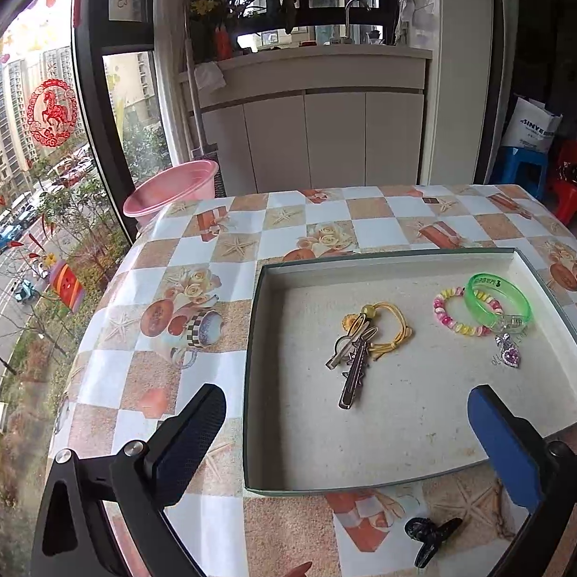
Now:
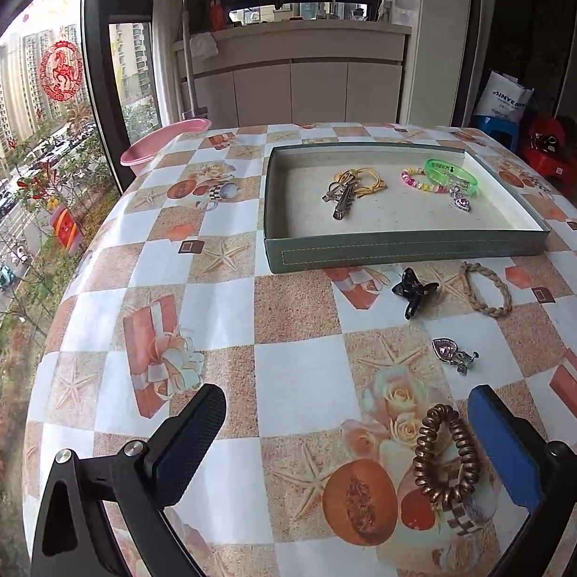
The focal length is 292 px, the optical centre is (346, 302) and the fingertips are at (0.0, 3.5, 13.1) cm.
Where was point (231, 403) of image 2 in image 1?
out of view
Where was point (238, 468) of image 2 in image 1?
out of view
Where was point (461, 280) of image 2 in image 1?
[491, 501]
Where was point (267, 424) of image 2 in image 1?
out of view
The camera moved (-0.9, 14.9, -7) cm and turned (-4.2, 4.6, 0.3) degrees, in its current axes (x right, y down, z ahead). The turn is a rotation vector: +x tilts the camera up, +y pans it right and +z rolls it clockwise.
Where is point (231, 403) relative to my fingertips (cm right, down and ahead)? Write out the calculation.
Same point in image 1: out of view, so can't triangulate
Depth by eye ≈ 16.9 cm
Right of the camera ≈ -7.3 cm
Down from the camera ≈ 6.4 cm
Offset = (right, down, depth) - fingertips = (-7.3, 6.4, 16.9) - (0.0, 3.5, 13.1) = (-7.3, 2.9, 3.8) cm
If I closed now, would that point be between the fingertips? no
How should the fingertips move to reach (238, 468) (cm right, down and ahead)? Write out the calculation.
Same point in image 1: out of view, so can't triangulate
Depth by eye ≈ 14.3 cm
Right of the camera ≈ -6.3 cm
Down from the camera ≈ 9.7 cm
Offset = (right, down, depth) - fingertips = (-6.3, 9.7, 14.3) - (0.0, 3.5, 13.1) = (-6.3, 6.2, 1.2) cm
If I closed now, would that point be between the fingertips? no
